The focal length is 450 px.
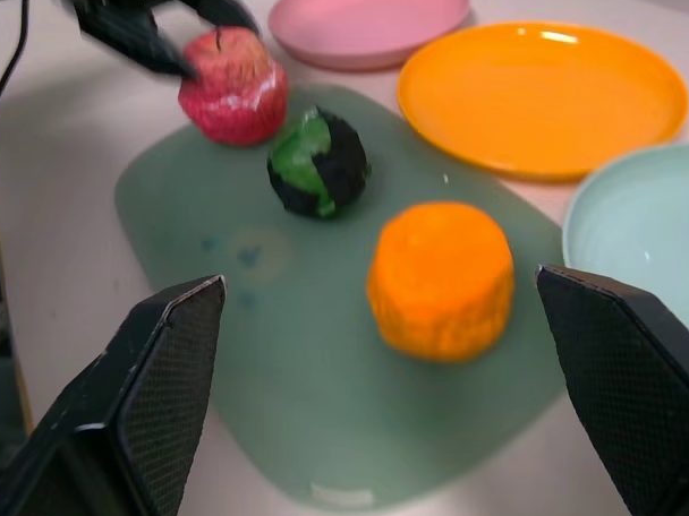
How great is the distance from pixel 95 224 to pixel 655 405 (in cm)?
31.5

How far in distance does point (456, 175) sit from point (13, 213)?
309 millimetres

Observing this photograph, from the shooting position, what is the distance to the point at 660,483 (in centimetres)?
6.4

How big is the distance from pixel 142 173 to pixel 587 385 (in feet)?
1.044

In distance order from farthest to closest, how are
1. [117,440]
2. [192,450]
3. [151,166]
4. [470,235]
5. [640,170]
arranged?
[151,166] > [640,170] > [470,235] > [192,450] > [117,440]

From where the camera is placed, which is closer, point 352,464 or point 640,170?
point 352,464

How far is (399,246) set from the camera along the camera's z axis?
0.185m

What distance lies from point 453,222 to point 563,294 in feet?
0.332

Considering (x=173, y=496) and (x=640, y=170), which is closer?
(x=173, y=496)

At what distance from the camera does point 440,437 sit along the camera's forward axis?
18.7cm

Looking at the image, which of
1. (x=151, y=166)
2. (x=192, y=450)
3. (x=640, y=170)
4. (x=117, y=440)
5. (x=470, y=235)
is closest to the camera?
(x=117, y=440)

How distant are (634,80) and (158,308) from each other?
1.255 ft

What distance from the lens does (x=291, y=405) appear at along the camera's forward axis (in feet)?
0.670

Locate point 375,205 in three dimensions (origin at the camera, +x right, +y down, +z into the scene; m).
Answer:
(0.019, -0.033, 0.280)

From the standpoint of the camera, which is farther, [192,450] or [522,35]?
[522,35]

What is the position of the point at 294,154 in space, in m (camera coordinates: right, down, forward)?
(-0.027, -0.055, 0.238)

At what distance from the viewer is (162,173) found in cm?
31.9

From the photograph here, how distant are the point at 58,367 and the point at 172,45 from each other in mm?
202

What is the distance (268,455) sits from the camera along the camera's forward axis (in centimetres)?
19.2

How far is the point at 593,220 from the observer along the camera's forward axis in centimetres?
24.0

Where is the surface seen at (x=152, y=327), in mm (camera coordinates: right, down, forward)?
(-30, 11, 68)

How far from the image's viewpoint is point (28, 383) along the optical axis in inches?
8.85

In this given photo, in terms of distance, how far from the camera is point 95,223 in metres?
0.295
